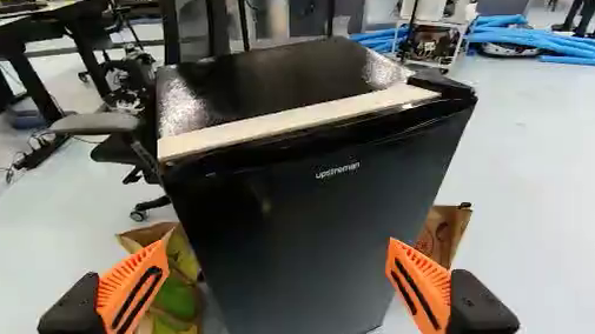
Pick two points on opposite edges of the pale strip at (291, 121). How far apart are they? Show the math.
Actual size: about 41.1 cm
Endpoints: (158, 153), (426, 90)
Apparent size = sqrt((426 - 158)^2 + (153 - 90)^2) = 275 px
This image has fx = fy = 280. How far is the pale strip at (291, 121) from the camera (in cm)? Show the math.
Distance = focal length * actual size / apparent size = 280 * 41.1 / 275 = 41.8 cm
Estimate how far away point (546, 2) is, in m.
4.075
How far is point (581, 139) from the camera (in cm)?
163.7
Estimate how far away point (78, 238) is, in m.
1.331
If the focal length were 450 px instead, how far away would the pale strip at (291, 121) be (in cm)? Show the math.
Distance = focal length * actual size / apparent size = 450 * 41.1 / 275 = 67.3 cm
